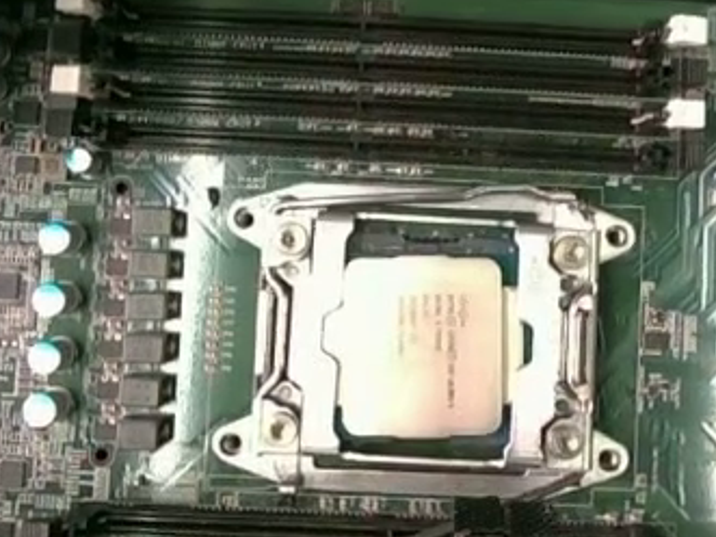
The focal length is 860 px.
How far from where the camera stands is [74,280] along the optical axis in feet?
0.733

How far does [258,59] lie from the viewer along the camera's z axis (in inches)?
8.55

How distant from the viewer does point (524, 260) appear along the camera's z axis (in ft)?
0.682

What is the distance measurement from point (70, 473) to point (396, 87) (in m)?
0.126

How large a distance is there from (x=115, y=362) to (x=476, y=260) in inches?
3.66

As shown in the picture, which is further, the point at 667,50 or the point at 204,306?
the point at 204,306

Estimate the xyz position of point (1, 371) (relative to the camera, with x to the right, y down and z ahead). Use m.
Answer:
(-0.088, 0.025, 0.225)

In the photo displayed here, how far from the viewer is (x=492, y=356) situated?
20.7 centimetres

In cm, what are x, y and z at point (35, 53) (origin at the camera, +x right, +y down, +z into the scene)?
(-8.2, -5.5, 22.5)

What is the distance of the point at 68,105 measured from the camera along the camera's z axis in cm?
20.6

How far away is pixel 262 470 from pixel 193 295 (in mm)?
47

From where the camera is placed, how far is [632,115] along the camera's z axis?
0.208 metres

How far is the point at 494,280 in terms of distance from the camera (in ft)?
0.680

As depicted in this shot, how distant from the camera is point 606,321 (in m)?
0.213

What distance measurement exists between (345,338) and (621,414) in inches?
2.84

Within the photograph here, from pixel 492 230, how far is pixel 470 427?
0.158ft

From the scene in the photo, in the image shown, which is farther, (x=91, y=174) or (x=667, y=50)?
(x=91, y=174)

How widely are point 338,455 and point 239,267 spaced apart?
53 millimetres

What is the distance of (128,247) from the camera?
0.222 meters

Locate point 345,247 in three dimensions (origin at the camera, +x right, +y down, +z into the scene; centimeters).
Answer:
(-0.3, -0.5, 21.2)
